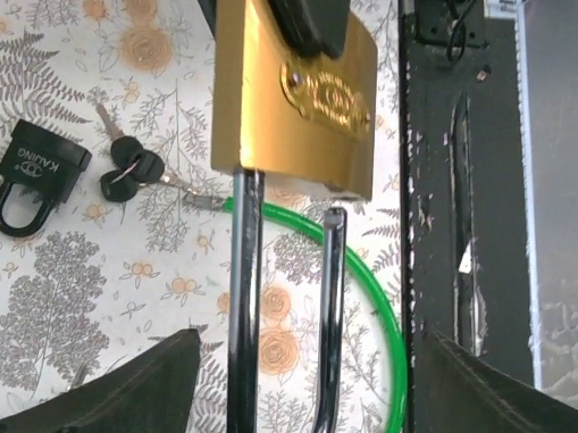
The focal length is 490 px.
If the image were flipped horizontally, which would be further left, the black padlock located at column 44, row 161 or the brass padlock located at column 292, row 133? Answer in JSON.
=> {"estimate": "the brass padlock"}
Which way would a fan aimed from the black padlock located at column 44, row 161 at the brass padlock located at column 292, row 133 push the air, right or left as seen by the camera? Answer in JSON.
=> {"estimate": "right"}
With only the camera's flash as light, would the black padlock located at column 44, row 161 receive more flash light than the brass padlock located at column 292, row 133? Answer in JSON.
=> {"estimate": "no"}
